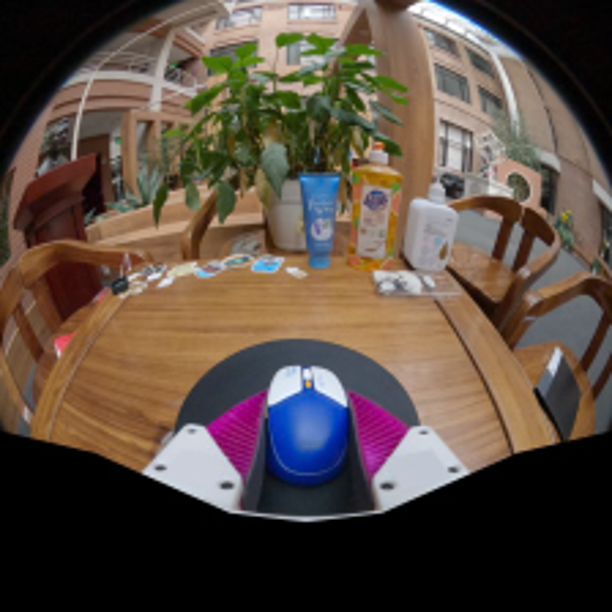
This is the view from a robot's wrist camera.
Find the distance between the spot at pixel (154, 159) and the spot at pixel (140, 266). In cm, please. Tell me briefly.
Roughly 575.6 centimetres.

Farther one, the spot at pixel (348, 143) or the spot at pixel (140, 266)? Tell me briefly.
My answer is the spot at pixel (348, 143).

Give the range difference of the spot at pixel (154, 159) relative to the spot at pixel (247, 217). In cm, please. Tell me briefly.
Something like 242.4 centimetres.

